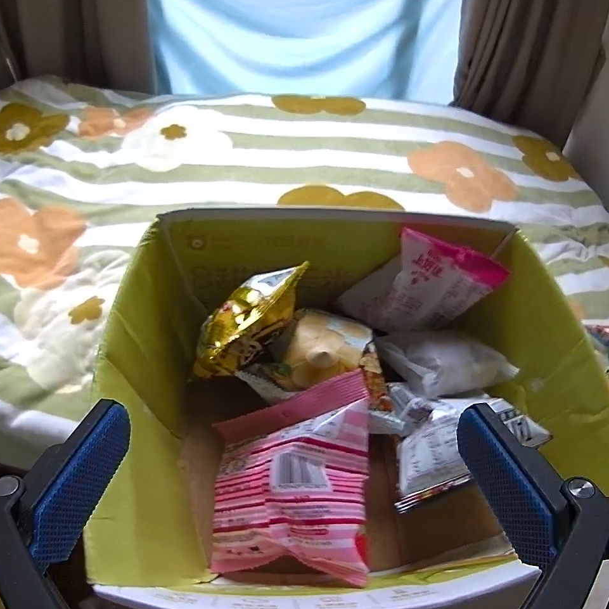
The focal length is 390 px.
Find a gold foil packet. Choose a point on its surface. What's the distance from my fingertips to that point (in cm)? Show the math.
Where the fingertips would meet: at (292, 397), depth: about 13.1 cm
Gold foil packet: at (258, 310), depth: about 25.0 cm
Forward = object depth - fingertip depth = 25.0 - 13.1 = 11.9 cm
Right of the fingertips: about -2.2 cm
Down from the fingertips: about -2.5 cm
Total distance = sqrt(forward^2 + right^2 + down^2) = sqrt(11.9^2 + (-2.2)^2 + (-2.5)^2) = 12.4 cm
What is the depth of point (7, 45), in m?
0.838
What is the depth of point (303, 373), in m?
0.261
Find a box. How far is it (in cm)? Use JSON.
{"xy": [145, 544], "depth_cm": 17.1}
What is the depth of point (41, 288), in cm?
58.4
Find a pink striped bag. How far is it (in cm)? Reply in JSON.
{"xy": [289, 485], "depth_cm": 20.6}
